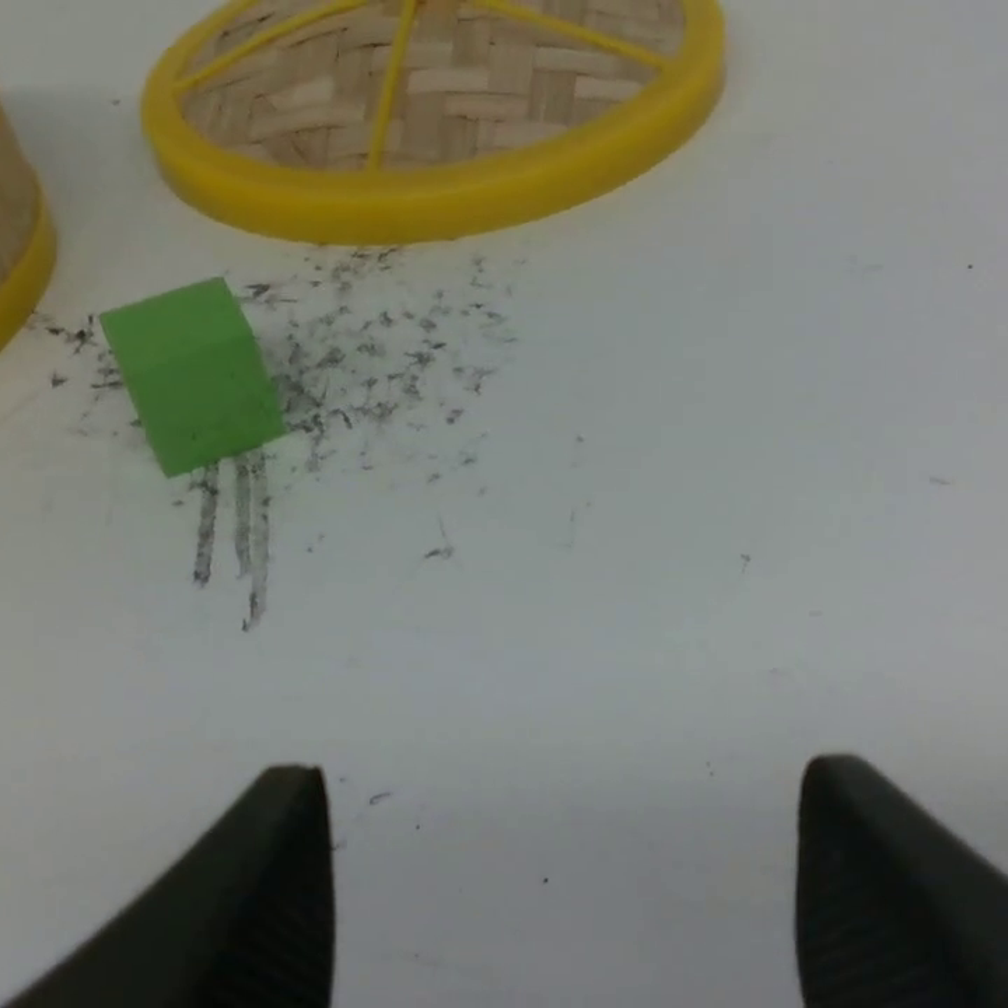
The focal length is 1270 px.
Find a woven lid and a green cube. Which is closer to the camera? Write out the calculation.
Woven lid: at (515, 67), depth ≈ 44.0 cm
Green cube: at (179, 333), depth ≈ 33.1 cm
Depths: 33.1 < 44.0
Answer: green cube
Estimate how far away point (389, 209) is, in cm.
40.9
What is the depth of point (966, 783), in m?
0.245
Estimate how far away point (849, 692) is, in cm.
26.4
